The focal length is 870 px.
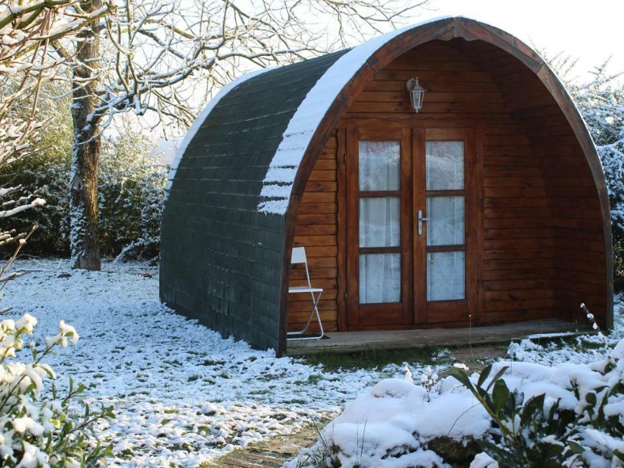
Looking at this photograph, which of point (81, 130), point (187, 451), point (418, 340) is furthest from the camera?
point (81, 130)

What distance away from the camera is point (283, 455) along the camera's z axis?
4.80 metres

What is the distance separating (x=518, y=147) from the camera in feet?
29.0

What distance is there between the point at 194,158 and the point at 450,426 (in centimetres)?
713

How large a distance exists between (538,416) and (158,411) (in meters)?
3.59

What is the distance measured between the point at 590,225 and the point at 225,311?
11.9ft

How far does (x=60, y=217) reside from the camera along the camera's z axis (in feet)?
52.4

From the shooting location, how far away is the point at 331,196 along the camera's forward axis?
8301 mm

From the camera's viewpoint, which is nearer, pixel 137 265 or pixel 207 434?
pixel 207 434

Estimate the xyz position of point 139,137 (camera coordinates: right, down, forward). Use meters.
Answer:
(-3.38, -1.89, 17.05)

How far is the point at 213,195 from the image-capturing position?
9012 millimetres

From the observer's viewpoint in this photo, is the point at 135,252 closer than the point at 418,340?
No

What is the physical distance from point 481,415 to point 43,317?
765cm

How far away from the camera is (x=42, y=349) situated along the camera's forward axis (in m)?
8.42

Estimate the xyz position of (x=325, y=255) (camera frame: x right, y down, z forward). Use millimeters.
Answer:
(126, 205, 8328)

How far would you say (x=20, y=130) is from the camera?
395cm

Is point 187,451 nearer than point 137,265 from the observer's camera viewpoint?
Yes

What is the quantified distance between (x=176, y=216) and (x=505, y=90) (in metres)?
4.16

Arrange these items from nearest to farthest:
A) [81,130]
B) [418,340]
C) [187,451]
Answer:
[187,451], [418,340], [81,130]

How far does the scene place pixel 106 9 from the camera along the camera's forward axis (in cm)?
317

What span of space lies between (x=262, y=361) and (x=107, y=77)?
948cm

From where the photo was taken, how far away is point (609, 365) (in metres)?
2.60

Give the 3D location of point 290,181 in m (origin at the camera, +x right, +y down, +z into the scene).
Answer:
(-0.17, -0.42, 6.98)
